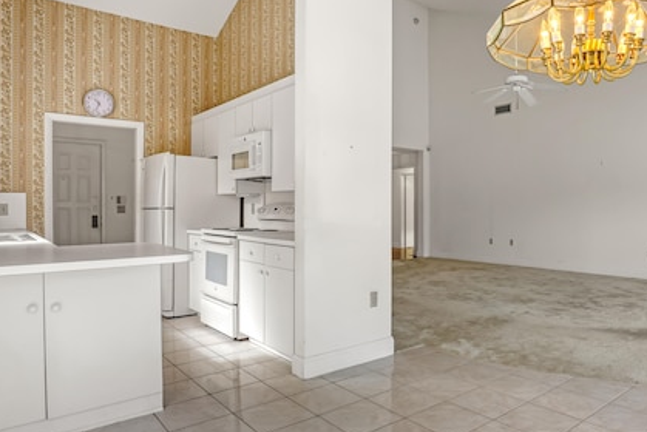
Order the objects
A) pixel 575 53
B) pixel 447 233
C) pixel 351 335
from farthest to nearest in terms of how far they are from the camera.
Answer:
pixel 447 233
pixel 351 335
pixel 575 53

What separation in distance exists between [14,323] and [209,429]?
1.02m

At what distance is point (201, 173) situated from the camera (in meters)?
5.29

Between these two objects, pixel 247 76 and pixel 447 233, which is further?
pixel 447 233

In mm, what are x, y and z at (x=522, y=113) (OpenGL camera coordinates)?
(3439, 1770, -7923)

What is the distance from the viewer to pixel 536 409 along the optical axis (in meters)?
2.53

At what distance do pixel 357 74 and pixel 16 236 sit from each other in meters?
2.95

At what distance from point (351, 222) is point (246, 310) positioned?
123 centimetres

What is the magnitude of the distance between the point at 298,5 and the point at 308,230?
4.95 ft

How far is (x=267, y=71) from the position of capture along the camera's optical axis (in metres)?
4.99

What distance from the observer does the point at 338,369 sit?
3323mm

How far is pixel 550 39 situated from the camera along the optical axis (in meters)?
2.68

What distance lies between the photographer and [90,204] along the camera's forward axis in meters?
7.01

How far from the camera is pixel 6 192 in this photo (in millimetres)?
5354

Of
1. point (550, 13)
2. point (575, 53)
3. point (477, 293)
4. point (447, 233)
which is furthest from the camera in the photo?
point (447, 233)

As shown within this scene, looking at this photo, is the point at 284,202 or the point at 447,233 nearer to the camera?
the point at 284,202

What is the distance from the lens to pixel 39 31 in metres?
5.45

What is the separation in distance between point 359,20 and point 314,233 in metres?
1.55

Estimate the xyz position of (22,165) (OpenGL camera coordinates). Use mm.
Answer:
(-3066, 528, -5431)

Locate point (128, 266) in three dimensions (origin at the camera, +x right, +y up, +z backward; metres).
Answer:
(-0.98, -0.25, -2.64)

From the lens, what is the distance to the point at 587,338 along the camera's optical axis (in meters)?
3.78

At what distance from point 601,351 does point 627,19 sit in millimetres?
2410

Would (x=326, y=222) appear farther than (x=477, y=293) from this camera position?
No
